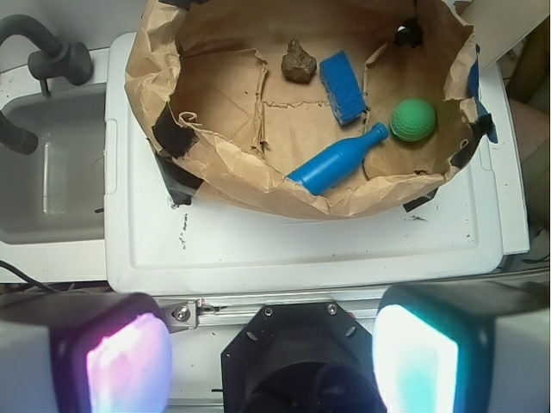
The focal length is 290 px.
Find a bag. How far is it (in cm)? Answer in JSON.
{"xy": [258, 185], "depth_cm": 16.7}
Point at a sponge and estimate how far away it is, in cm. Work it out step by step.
Location: (343, 87)
Edge pixels: (330, 57), (354, 120)
Size in the image = √((354 − 330)² + (120 − 57)²) = 67 px
Real size ≈ 6.8 cm
Depth = focal length × real size ÷ size in the image = 290 × 6.8 ÷ 67 = 29.4 cm
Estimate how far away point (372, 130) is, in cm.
26.6
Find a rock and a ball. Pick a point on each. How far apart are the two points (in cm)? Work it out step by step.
Rock: at (299, 63), depth ≈ 27.4 cm
Ball: at (413, 120), depth ≈ 25.9 cm
Difference in the image plane ≈ 12.2 cm
Depth difference = 27.4 − 25.9 = 1.5 cm
Total distance = √(difference in the image plane² + depth difference²) = √(12.2² + 1.5²) = 12.3 cm
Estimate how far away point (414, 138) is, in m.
0.264
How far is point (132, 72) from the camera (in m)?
0.209
